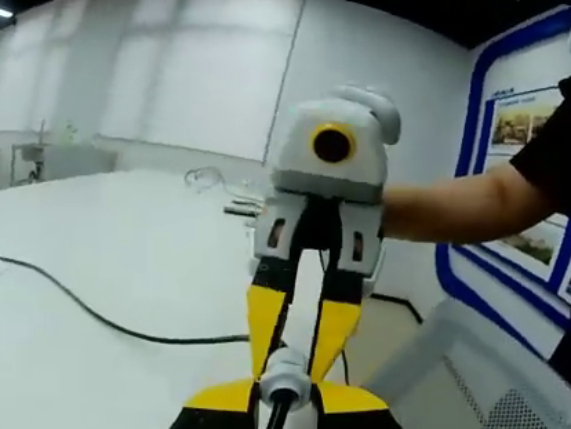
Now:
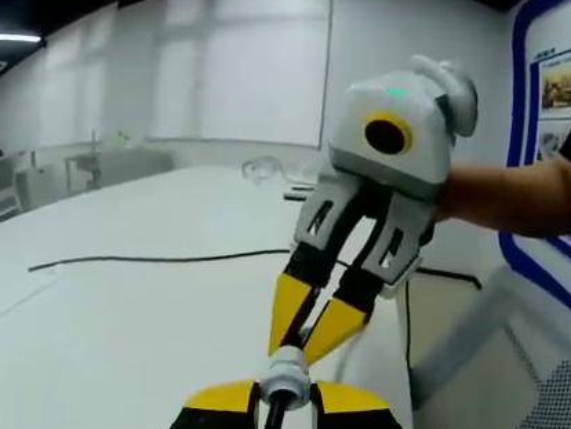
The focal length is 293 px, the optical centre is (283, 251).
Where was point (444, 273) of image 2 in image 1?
[378, 296]
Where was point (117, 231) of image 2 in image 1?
[57, 230]
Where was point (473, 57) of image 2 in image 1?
[431, 89]
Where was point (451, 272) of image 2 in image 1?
[384, 295]
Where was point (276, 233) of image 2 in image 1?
[215, 247]
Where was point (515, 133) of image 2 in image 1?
[461, 165]
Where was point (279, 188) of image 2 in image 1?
[219, 200]
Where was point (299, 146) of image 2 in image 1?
[244, 160]
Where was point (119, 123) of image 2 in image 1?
[71, 116]
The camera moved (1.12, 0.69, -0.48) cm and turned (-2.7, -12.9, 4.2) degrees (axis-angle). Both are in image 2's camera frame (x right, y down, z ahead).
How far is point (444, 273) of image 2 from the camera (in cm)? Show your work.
Match in image 1: (378, 296)
Lens distortion: too large to triangulate
Depth by eye ≈ 234.1 cm
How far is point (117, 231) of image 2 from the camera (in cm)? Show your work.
Match in image 1: (57, 230)
Lens distortion: too large to triangulate
Depth by eye ≈ 67.6 cm
